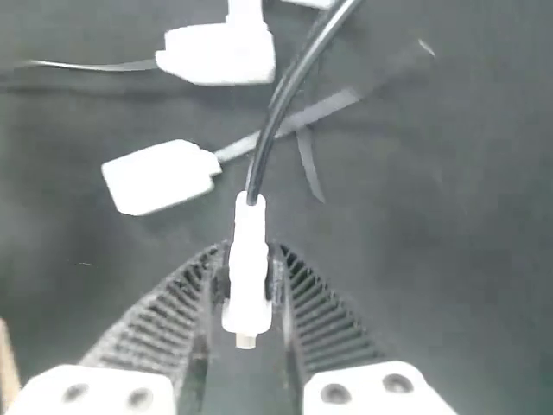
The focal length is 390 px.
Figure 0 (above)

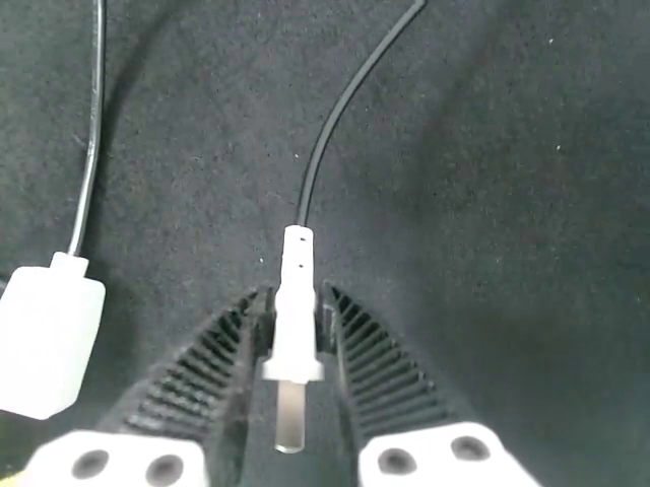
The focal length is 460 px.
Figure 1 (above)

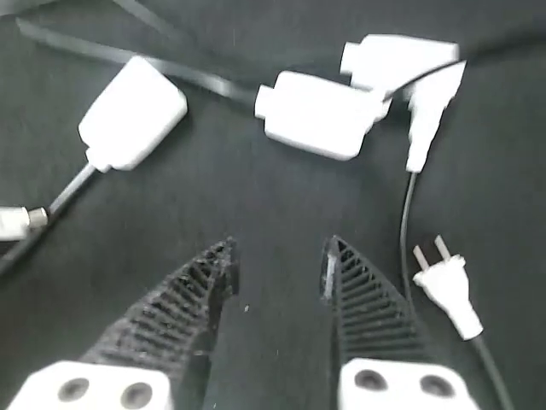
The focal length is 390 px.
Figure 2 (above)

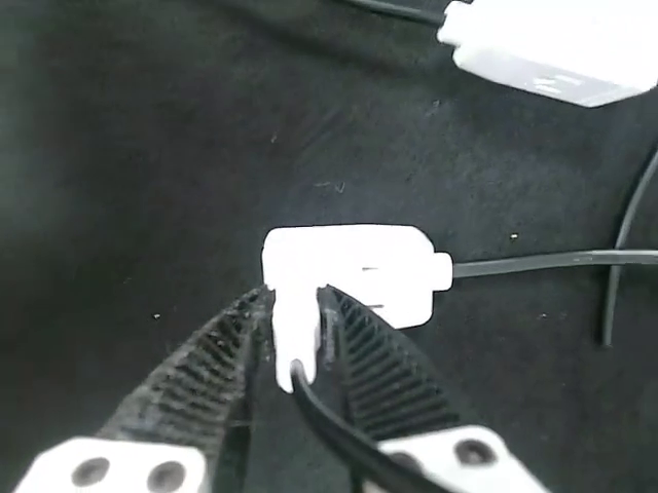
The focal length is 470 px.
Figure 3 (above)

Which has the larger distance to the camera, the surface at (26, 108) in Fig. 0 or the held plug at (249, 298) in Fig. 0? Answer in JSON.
{"result": "surface at (26, 108) in Fig. 0"}

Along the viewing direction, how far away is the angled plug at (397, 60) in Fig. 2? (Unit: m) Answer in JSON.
{"result_m": 0.185}

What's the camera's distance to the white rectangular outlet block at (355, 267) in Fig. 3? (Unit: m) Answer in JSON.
{"result_m": 0.136}

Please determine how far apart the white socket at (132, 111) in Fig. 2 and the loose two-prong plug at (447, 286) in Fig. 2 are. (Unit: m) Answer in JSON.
{"result_m": 0.181}

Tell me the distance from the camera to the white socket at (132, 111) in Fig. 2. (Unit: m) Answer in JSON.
{"result_m": 0.190}

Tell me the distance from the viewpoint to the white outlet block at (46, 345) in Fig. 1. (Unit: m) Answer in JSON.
{"result_m": 0.158}

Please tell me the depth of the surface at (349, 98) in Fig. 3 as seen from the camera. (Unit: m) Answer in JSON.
{"result_m": 0.149}

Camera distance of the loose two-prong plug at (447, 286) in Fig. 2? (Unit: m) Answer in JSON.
{"result_m": 0.199}

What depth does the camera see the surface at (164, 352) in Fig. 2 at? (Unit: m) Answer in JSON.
{"result_m": 0.085}

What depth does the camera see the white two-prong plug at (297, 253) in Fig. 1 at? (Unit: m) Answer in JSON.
{"result_m": 0.132}

